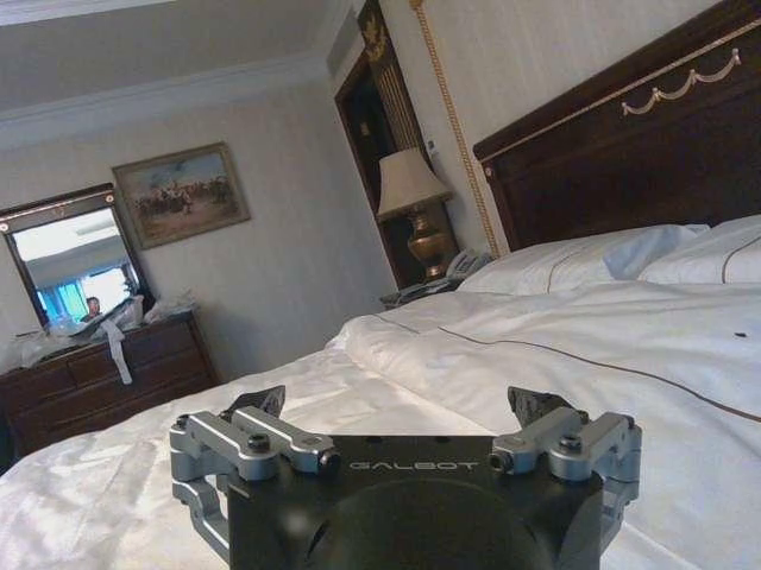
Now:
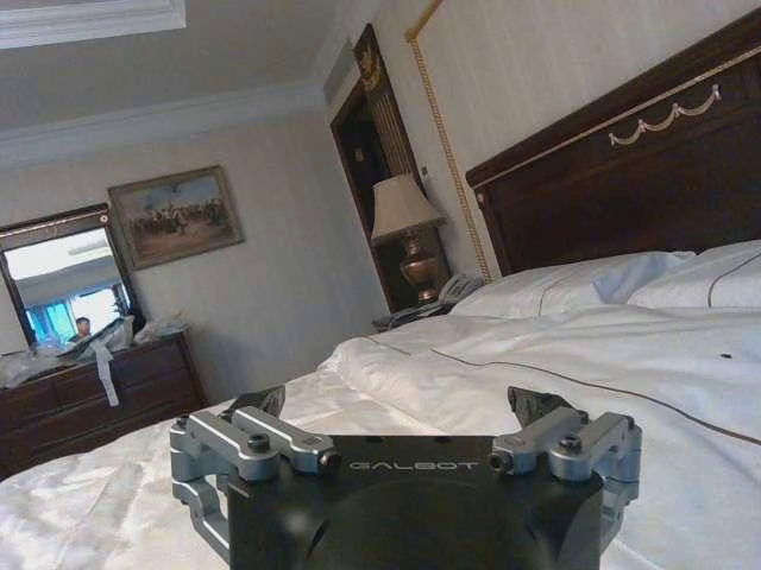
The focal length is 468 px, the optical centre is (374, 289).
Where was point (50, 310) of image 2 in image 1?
[62, 290]
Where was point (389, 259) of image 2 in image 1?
[396, 235]
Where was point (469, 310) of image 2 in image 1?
[477, 286]
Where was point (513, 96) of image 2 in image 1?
[522, 65]
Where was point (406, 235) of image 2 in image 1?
[412, 211]
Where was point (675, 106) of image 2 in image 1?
[693, 72]
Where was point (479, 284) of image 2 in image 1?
[487, 259]
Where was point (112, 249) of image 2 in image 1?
[119, 229]
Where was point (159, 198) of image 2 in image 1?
[164, 177]
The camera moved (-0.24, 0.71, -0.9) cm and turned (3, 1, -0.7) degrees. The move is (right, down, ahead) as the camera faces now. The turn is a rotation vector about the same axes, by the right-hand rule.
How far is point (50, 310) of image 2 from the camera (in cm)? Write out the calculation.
Match in image 1: (62, 290)
Lens distortion: small
Corrected for the turn = (62, 290) rotated by (-3, -1, 0.7) degrees = (50, 311)
Shift in y = 311 - 310 = 1 px, too small to triangulate
Depth ≈ 312.7 cm
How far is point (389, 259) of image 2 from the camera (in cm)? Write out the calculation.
Match in image 1: (396, 235)
Lens distortion: small
Corrected for the turn = (396, 235) rotated by (-3, -1, 0.7) degrees = (388, 260)
Shift in x = 388 - 389 = -1 px, too small to triangulate
Depth ≈ 381.4 cm
